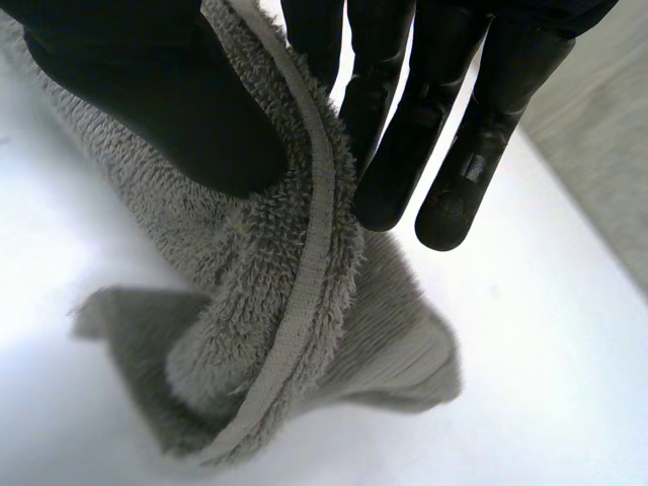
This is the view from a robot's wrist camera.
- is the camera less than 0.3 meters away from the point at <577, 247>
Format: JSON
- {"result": false}
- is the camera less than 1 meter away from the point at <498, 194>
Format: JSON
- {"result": true}
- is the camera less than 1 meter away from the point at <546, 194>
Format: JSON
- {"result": true}
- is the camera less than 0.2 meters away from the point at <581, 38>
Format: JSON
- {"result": false}
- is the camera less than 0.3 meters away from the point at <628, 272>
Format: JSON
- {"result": false}
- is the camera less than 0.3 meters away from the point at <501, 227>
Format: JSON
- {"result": false}
